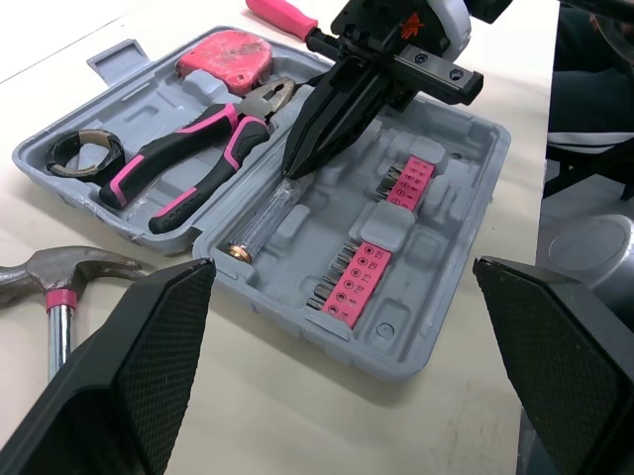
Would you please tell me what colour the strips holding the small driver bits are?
Pink
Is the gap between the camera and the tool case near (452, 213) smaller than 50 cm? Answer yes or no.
Yes.
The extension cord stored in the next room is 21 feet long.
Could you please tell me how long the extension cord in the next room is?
21 feet
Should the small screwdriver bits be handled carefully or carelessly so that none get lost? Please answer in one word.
Carefully
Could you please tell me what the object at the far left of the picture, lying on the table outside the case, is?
It is a claw hammer with a metal shaft.
